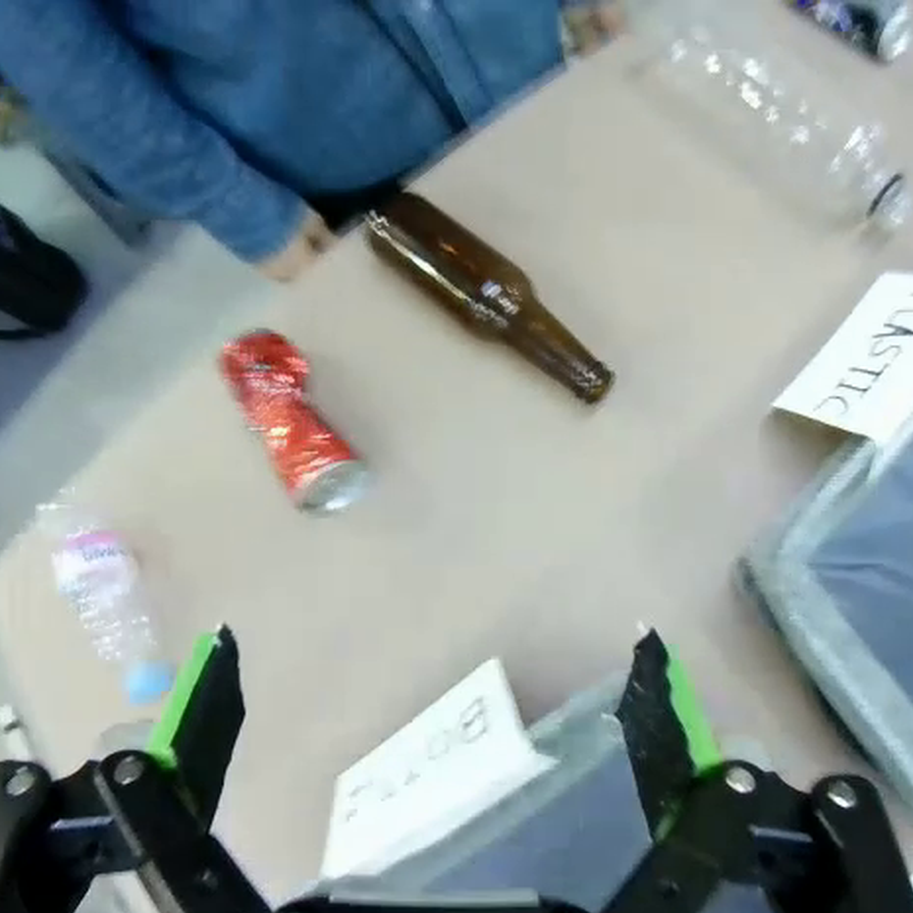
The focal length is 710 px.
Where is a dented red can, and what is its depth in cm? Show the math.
Location: (287, 417)
Opposite edges: (245, 334), (340, 508)
Apparent span = √((340 − 245)² + (508 − 334)²) = 198 px
Actual span ≈ 13.7 cm
Distance from the camera = focal length × actual span ÷ apparent span = 710 × 13.7 ÷ 198 = 49.1 cm
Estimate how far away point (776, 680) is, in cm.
35.9
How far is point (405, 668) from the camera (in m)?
0.439
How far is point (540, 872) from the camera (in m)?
0.377
